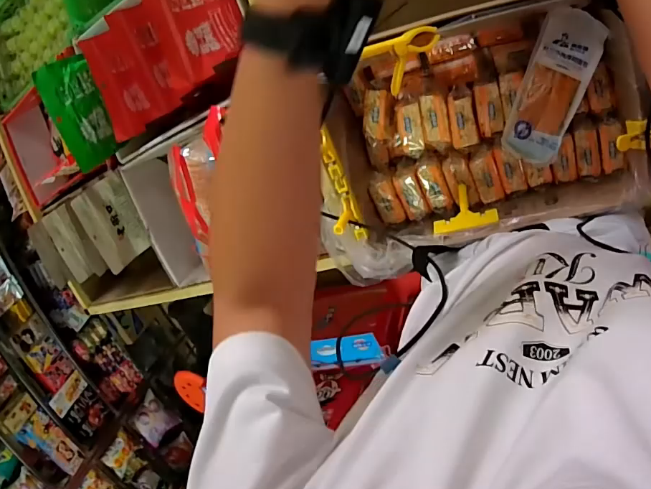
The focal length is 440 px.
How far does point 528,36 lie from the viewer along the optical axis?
0.517 metres

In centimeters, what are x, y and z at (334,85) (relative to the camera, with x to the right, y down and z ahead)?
(0.3, -11.6, 31.2)

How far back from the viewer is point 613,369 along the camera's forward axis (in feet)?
0.620

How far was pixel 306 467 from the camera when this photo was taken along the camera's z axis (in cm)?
23.5

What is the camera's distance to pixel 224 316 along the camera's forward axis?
0.303 metres

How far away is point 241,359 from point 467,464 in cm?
14.4

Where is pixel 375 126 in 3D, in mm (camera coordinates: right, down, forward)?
(66, -163, 597)

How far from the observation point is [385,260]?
60.3 centimetres

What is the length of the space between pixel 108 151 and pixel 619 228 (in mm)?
809

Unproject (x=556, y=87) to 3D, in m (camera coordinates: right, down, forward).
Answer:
(0.280, -0.196, 0.468)

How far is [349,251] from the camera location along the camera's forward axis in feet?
1.964

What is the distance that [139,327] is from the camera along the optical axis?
213.1 centimetres

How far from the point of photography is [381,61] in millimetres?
624

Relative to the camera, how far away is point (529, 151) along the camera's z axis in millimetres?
509

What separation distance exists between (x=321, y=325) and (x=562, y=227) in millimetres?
1175
